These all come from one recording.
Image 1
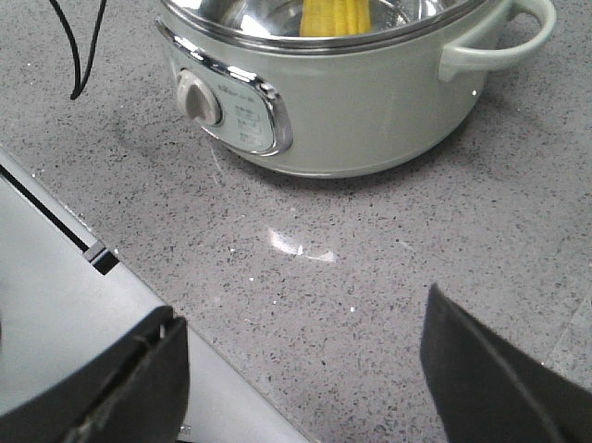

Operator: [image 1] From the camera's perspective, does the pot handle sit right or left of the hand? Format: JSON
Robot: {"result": "right"}
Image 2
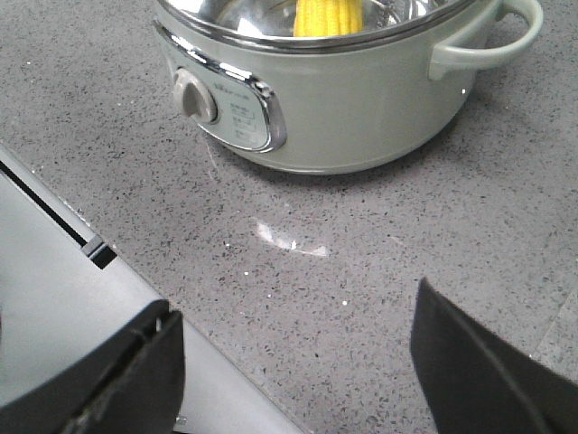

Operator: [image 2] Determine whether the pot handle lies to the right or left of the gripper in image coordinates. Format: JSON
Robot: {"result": "right"}
